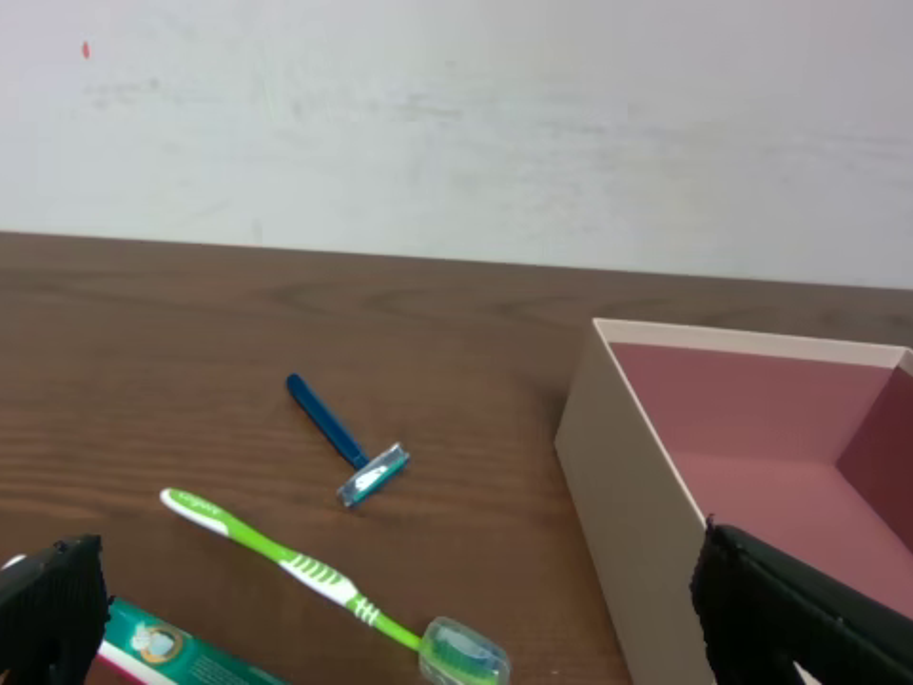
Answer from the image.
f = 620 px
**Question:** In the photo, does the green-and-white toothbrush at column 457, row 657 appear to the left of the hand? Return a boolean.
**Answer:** False

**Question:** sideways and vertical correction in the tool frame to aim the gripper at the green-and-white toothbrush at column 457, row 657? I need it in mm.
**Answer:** 27 right, 144 down

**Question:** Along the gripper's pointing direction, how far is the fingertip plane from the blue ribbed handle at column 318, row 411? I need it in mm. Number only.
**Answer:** 253

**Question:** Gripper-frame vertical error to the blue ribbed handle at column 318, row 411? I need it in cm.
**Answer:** 13.3 down

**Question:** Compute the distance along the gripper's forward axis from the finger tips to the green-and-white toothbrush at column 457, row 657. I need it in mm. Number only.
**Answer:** 92

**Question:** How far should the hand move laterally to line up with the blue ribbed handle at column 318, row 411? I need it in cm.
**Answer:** 4.4 left

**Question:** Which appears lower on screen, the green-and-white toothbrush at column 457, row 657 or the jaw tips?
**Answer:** The green-and-white toothbrush at column 457, row 657

